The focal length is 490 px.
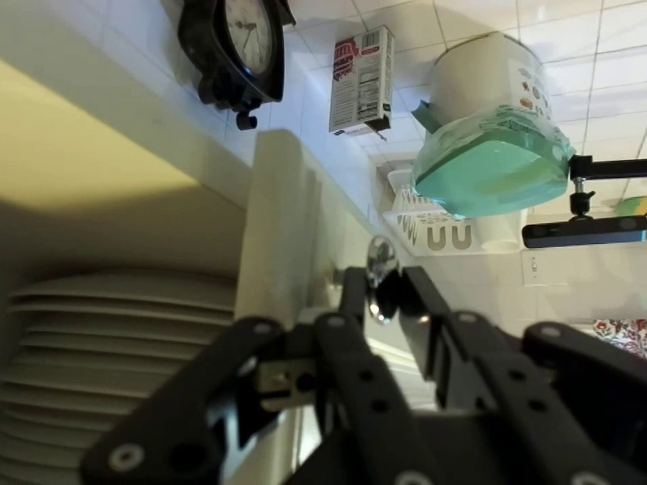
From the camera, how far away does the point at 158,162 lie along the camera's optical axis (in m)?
0.151

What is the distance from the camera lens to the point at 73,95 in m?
0.122

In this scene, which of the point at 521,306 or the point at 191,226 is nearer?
the point at 191,226

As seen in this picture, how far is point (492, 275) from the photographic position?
1.600 m

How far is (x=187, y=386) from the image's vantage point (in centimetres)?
9.8

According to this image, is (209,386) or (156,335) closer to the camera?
(209,386)

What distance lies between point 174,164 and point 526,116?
0.708m

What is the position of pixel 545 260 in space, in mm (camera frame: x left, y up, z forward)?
(-670, -54, 1545)

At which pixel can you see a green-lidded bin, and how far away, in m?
(490,169), 0.779 m

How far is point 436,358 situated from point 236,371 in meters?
0.063

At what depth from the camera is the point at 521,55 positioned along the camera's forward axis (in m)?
0.805

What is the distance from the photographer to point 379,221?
1.302 metres

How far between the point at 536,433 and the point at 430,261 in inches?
64.78

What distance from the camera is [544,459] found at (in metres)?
0.077

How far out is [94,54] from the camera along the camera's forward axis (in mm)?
127

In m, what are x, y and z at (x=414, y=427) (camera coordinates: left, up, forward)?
(-0.015, -0.031, 0.083)

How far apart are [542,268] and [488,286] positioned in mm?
163

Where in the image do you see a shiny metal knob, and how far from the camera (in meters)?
(382,260), 0.176 meters

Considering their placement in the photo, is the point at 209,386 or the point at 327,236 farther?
the point at 327,236
